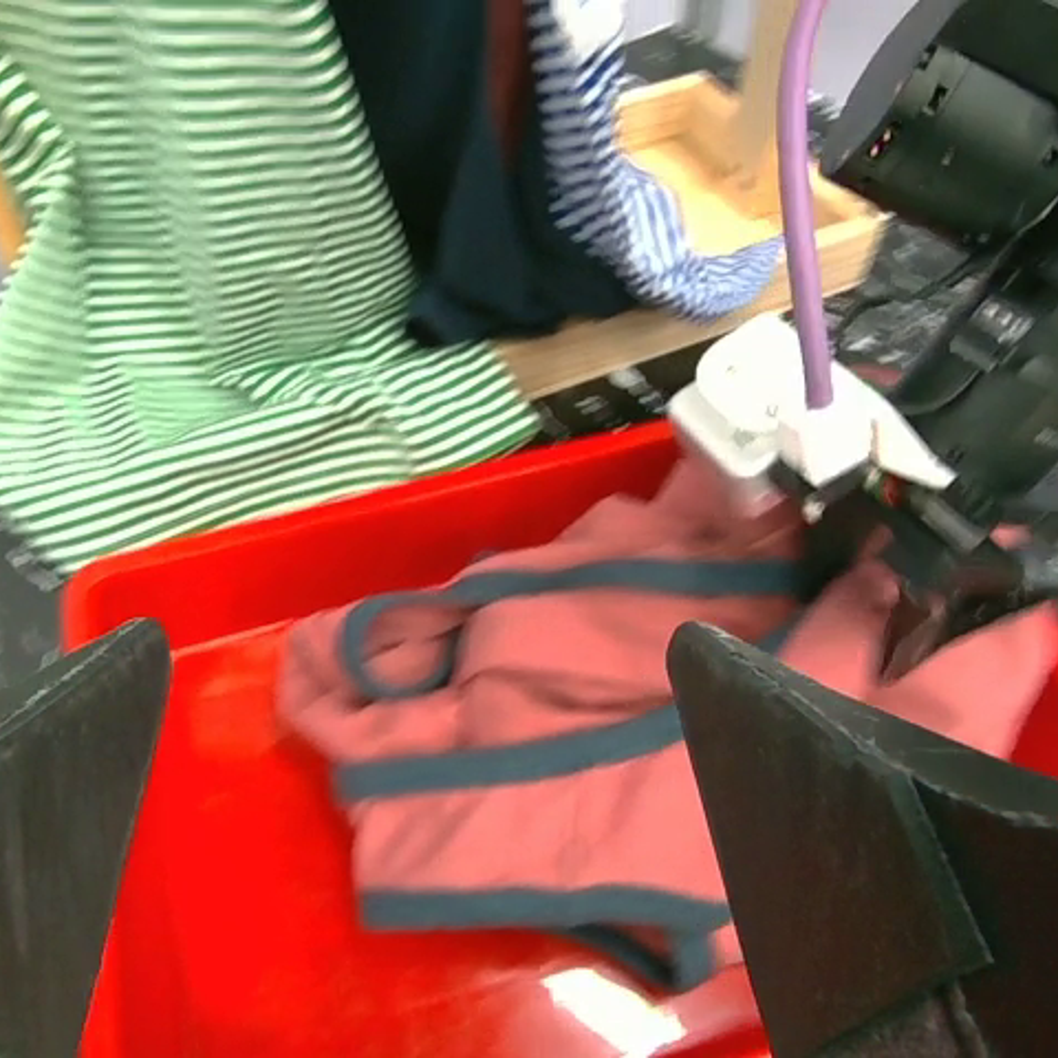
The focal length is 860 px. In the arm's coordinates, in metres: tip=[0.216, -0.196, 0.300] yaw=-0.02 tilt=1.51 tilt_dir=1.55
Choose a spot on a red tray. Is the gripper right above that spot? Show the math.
Red tray: at (241, 953)
Where the gripper would land: (456, 967)
Gap right in the image ≈ -0.097 m
Gap up in the image ≈ 0.005 m
Image right, in the arm's axes = (cos(yaw), sin(yaw)) = (cos(-0.02), sin(-0.02)) = (1.000, -0.020)
Image up, in the arm's axes = (-sin(yaw), cos(yaw)) = (0.020, 1.000)
Move = gap right * image right + gap up * image up = -0.097 * (1.000, -0.020) + 0.005 * (0.020, 1.000) = (-0.097, 0.007) m
New position = tip + move = (0.216, -0.196) + (-0.097, 0.007) = (0.119, -0.189) m
Length of the move = sqrt((-0.097)^2 + 0.007^2) = 0.097 m
Lined up (within 0.02 m)? 0.097 >= 0.02, so no
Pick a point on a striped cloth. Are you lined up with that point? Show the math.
Striped cloth: at (201, 362)
Where the gripper would land: (456, 967)
Gap right in the image ≈ -0.156 m
Gap up in the image ≈ 0.332 m
Image right, in the arm's axes = (cos(yaw), sin(yaw)) = (cos(-0.02), sin(-0.02)) = (1.000, -0.020)
Image up, in the arm's axes = (-sin(yaw), cos(yaw)) = (0.020, 1.000)
Move = gap right * image right + gap up * image up = -0.156 * (1.000, -0.020) + 0.332 * (0.020, 1.000) = (-0.149, 0.335) m
New position = tip + move = (0.216, -0.196) + (-0.149, 0.335) = (0.067, 0.139) m
Length of the move = sqrt((-0.149)^2 + 0.335^2) = 0.367 m
Lined up (within 0.02 m)? 0.367 >= 0.02, so no
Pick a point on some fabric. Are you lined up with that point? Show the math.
Fabric: at (490, 715)
Where the gripper would land: (456, 967)
Gap right in the image ≈ 0.016 m
Gap up in the image ≈ 0.081 m
Image right, in the arm's axes = (cos(yaw), sin(yaw)) = (cos(-0.02), sin(-0.02)) = (1.000, -0.020)
Image up, in the arm's axes = (-sin(yaw), cos(yaw)) = (0.020, 1.000)
Move = gap right * image right + gap up * image up = 0.016 * (1.000, -0.020) + 0.081 * (0.020, 1.000) = (0.018, 0.081) m
New position = tip + move = (0.216, -0.196) + (0.018, 0.081) = (0.234, -0.115) m
Length of the move = sqrt(0.018^2 + 0.081^2) = 0.083 m
Lined up (within 0.02 m)? 0.083 >= 0.02, so no
